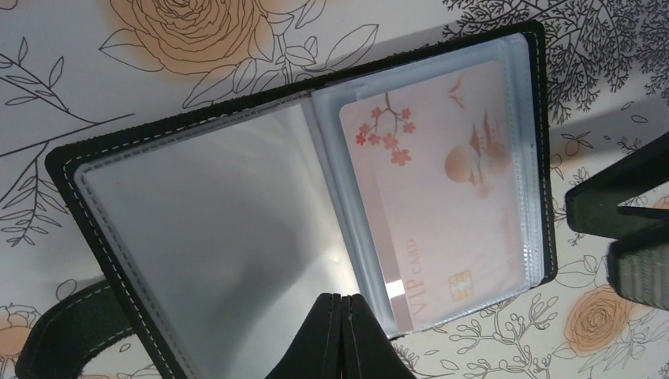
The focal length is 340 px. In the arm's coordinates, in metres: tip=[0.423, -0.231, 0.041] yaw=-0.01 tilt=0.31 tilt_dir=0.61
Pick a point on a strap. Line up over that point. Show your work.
Strap: at (84, 324)
Where the gripper would land: (324, 271)
Offset right in the image ≈ -0.078 m
Offset up in the image ≈ -0.010 m
Image right, in the arm's axes = (cos(yaw), sin(yaw)) = (cos(-0.01), sin(-0.01)) = (1.000, -0.010)
Image up, in the arm's axes = (-sin(yaw), cos(yaw)) = (0.010, 1.000)
Move = offset right × image right + offset up × image up = -0.078 × (1.000, -0.010) + (-0.010) × (0.010, 1.000) = (-0.078, -0.009) m
New position = tip + move = (0.423, -0.231) + (-0.078, -0.009) = (0.345, -0.240) m
Distance to move = √((-0.078)² + (-0.009)²) = 0.079 m
Lined up to begin with (within 0.02 m)? 0.079 ≥ 0.02, so no
